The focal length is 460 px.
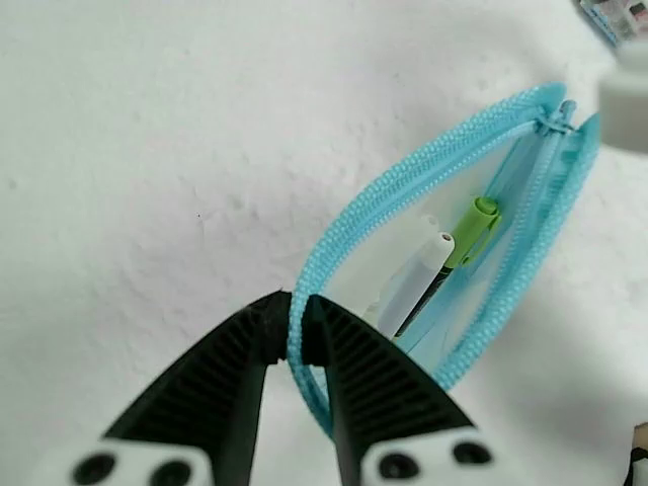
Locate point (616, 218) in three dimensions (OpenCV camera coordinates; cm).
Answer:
(19.2, -1.5, 30.2)

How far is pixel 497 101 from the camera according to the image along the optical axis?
31.9 centimetres

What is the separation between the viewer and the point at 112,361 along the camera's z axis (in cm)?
30.9

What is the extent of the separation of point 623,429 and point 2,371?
16.04 inches

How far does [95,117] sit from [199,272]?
0.459 feet

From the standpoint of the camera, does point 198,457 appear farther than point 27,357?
No

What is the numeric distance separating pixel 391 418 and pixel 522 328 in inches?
9.46

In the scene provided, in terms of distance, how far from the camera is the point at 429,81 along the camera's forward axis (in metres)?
0.323

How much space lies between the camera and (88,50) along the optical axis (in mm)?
343

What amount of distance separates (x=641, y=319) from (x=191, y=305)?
29.3 cm

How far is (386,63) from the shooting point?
32.7cm

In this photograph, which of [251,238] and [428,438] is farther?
[251,238]

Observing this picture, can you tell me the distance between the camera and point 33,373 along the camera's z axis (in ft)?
1.021

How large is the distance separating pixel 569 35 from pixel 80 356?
0.404m

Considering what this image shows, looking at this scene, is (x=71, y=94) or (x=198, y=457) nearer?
(x=198, y=457)

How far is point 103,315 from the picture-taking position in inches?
12.37

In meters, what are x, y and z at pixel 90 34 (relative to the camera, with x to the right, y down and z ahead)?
(-0.176, -0.155, 0.345)

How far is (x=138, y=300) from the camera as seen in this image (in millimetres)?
314

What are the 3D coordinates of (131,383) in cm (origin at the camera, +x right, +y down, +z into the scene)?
(-12.9, 9.5, 30.6)

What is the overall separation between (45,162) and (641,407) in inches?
17.08

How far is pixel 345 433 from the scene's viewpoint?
8.5 centimetres
